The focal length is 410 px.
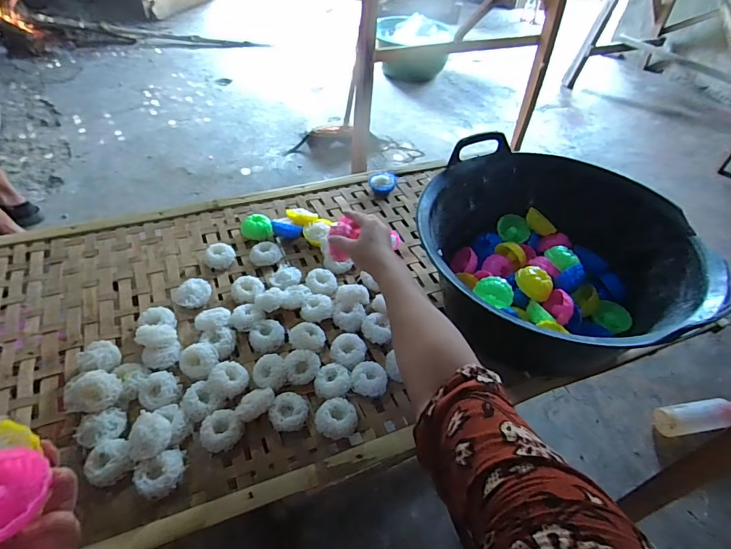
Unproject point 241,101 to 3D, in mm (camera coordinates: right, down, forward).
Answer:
(-563, -788, 1917)

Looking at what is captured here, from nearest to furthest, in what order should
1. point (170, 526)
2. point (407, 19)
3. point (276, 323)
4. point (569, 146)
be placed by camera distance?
point (170, 526), point (276, 323), point (569, 146), point (407, 19)

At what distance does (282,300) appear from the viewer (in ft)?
2.149

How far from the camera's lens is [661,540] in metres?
0.730

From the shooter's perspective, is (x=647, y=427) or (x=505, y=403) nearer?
(x=505, y=403)

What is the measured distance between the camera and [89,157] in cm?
158.5

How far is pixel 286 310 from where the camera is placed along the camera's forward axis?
2.209ft

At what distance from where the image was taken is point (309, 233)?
2.575 feet

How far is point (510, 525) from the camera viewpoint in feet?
0.833

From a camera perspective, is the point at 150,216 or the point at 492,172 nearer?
the point at 492,172

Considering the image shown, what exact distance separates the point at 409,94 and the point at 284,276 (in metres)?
1.557

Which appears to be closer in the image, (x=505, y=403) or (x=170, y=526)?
(x=505, y=403)

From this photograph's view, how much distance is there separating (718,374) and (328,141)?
144.8 cm

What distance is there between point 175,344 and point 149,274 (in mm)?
195

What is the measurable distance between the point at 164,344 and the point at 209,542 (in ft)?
1.258

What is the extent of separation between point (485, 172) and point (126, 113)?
1732mm

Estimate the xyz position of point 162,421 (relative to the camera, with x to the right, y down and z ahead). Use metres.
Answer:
(-0.250, 0.182, 0.513)

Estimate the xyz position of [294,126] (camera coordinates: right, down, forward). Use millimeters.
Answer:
(-303, -633, 1794)

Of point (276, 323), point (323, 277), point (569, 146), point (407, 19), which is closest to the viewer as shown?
point (276, 323)

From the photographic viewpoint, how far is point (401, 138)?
1.744 meters

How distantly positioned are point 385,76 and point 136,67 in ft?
4.105

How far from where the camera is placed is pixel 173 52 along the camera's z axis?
2294 millimetres

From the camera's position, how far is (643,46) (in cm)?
204.4
